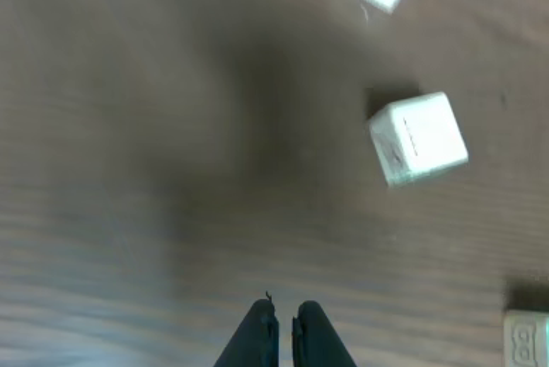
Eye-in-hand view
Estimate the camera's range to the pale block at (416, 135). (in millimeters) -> ~200 mm
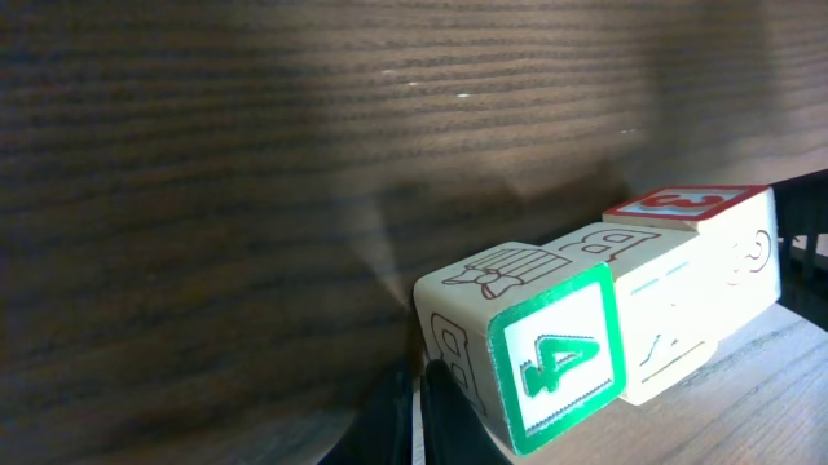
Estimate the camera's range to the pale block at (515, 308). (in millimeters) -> ~75 mm
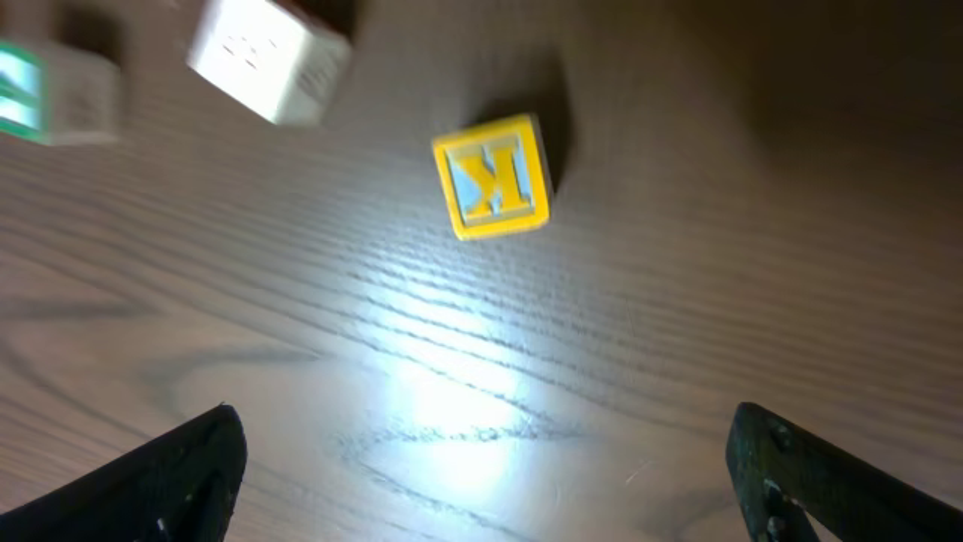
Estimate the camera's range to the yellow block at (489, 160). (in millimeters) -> ~140 mm
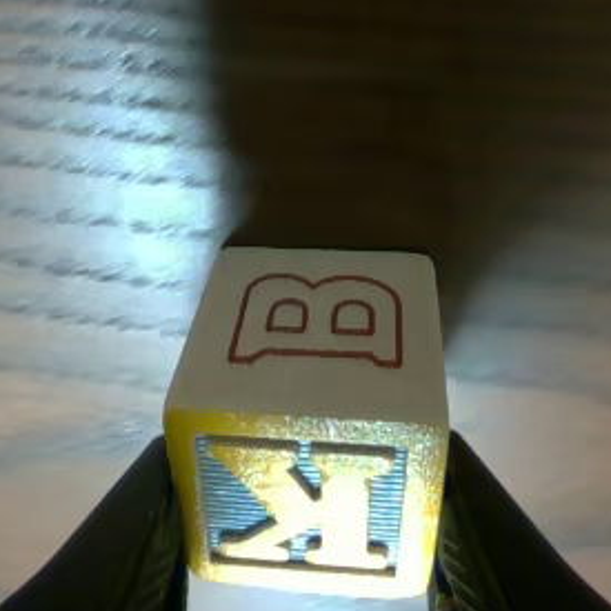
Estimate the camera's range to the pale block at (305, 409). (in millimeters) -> ~78 mm
